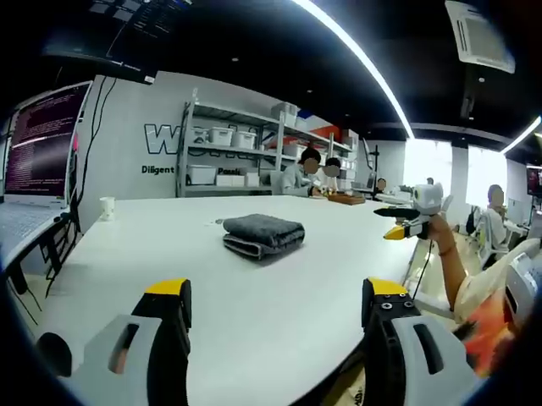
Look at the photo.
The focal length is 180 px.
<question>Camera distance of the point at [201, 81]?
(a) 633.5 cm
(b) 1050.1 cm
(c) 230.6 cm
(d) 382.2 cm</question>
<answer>(c)</answer>
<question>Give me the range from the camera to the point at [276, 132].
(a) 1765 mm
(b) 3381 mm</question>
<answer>(b)</answer>
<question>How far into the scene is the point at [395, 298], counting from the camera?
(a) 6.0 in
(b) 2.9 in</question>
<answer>(b)</answer>
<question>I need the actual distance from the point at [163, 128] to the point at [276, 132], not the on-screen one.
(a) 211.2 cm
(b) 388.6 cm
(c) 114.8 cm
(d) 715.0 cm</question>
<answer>(a)</answer>
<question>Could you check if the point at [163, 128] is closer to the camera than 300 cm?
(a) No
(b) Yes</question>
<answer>(b)</answer>
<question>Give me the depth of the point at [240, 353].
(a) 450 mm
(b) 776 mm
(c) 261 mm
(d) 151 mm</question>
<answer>(d)</answer>
